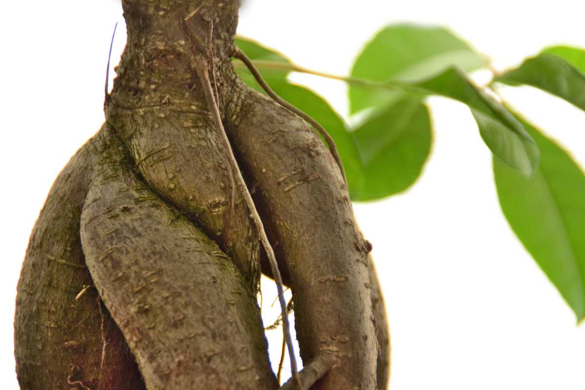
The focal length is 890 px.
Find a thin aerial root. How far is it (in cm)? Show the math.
Location: (293, 110)
Endpoints: (236, 48), (347, 186)
Size in pixels = sqrt((347 - 236)^2 + (186 - 48)^2) = 177 px
True size: about 4.0 cm
Depth = focal length * true size / size in pixels = 890 * 4.0 / 177 = 20.1 cm
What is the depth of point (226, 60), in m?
0.197
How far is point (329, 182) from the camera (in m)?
0.193
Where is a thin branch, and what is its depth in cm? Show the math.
Location: (327, 75)
Endpoints: (234, 63), (409, 87)
Size in pixels = sqrt((409 - 234)^2 + (87 - 63)^2) = 177 px
True size: about 4.7 cm
Depth = focal length * true size / size in pixels = 890 * 4.7 / 177 = 23.6 cm
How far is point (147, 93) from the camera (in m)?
0.193
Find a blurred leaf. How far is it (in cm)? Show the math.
Location: (306, 106)
Endpoints: (239, 37), (363, 181)
Size in pixels = sqrt((363 - 239)^2 + (181 - 37)^2) = 190 px
True size: about 5.4 cm
Depth = focal length * true size / size in pixels = 890 * 5.4 / 190 = 25.3 cm
